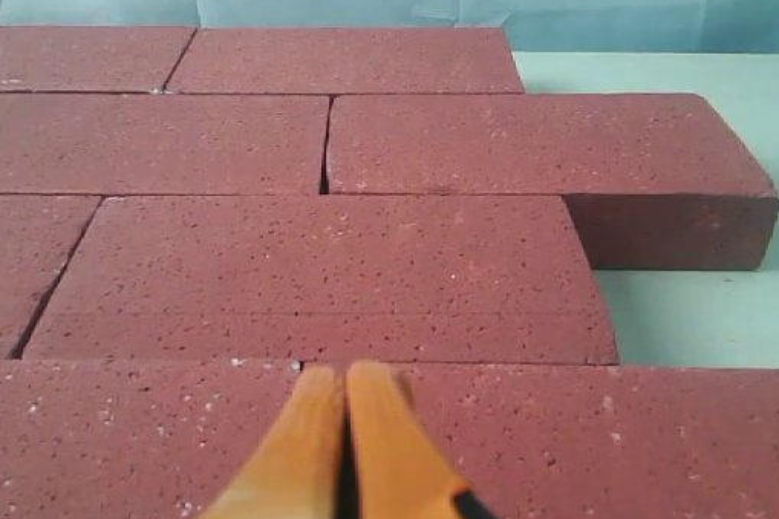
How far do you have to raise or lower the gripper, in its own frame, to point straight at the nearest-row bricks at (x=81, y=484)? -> Move the gripper 9.7 cm down.
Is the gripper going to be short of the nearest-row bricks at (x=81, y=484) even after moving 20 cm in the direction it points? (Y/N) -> N
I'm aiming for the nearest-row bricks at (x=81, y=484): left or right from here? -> Left, that's it.
